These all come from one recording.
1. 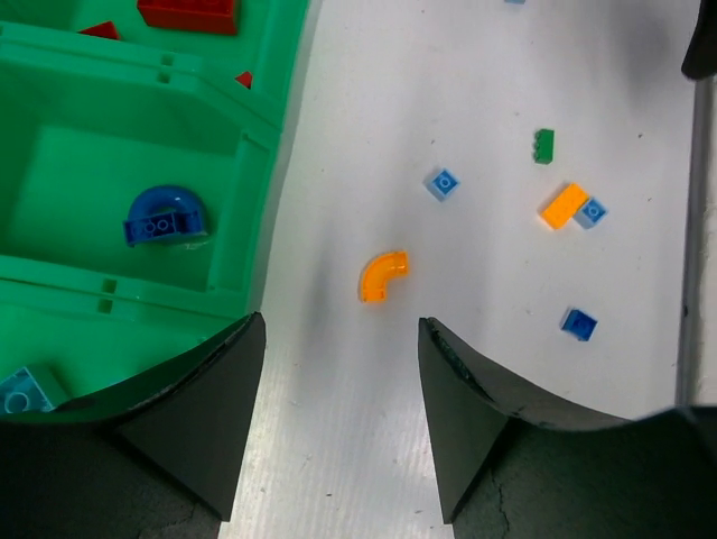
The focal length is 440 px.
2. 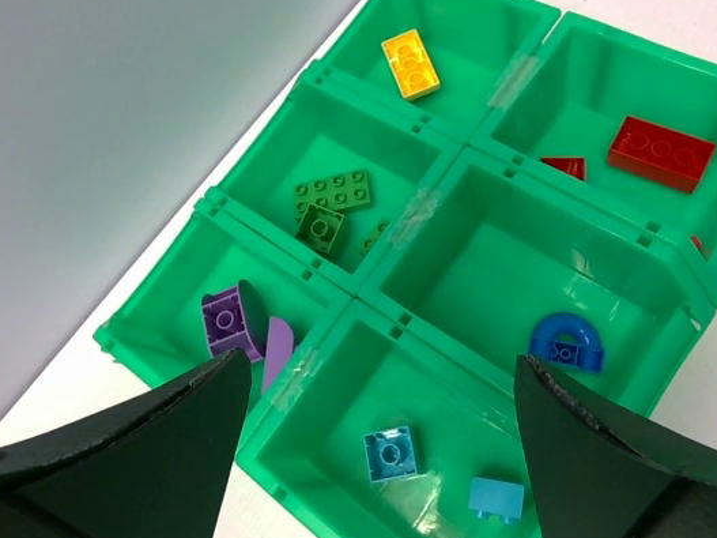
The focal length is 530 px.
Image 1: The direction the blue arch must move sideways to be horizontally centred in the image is right.
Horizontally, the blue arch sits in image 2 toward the right.
